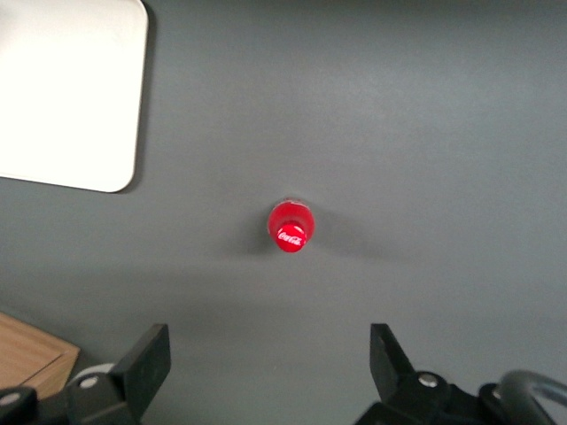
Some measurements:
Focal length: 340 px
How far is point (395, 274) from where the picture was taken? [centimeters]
About 49.1 centimeters.

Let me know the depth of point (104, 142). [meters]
About 0.467 meters.

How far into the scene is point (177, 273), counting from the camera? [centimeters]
About 49.0 centimeters.

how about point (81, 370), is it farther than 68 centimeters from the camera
Nope.

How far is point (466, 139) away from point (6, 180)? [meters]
About 0.644 meters.

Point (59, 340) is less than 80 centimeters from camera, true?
Yep.

